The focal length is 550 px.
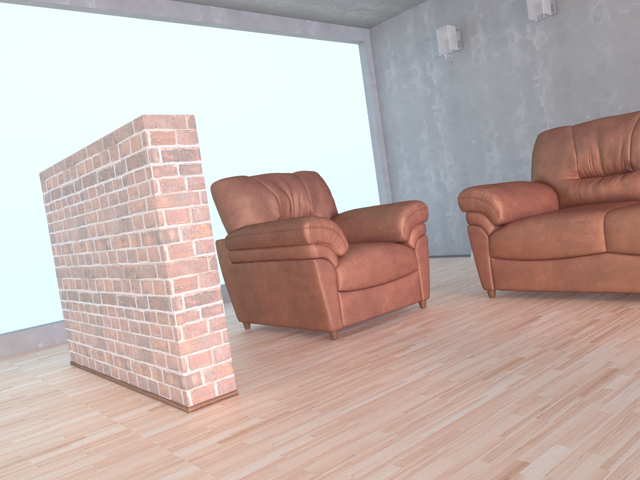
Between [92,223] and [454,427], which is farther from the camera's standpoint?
[92,223]

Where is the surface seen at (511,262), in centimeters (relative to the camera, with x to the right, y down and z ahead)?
(106, 12, 306)

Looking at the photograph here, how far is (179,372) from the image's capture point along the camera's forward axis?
1983 mm

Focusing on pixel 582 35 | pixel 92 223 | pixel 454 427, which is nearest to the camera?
pixel 454 427

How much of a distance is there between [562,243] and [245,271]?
5.51 ft

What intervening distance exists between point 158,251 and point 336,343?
3.46 feet

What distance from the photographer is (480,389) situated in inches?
70.5

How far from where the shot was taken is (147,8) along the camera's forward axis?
4.30 m

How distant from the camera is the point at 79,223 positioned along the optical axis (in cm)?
260

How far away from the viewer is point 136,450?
5.54 ft

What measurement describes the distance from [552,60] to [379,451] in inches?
158

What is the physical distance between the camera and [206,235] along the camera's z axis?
2.05 m

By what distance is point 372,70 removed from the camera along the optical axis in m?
5.88

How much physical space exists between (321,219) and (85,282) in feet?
3.84

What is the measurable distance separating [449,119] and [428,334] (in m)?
3.21

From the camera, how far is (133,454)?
166 cm

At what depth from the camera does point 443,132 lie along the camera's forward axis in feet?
17.6

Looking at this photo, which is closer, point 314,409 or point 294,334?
point 314,409

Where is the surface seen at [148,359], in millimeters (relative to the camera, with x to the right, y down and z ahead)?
(-678, 473, 2189)

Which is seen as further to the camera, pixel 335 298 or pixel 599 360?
pixel 335 298

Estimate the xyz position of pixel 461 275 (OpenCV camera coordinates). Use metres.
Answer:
(1.08, 0.27, 4.23)

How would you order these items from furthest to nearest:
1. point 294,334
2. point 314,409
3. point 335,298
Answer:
point 294,334 → point 335,298 → point 314,409

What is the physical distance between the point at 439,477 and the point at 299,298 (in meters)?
1.60
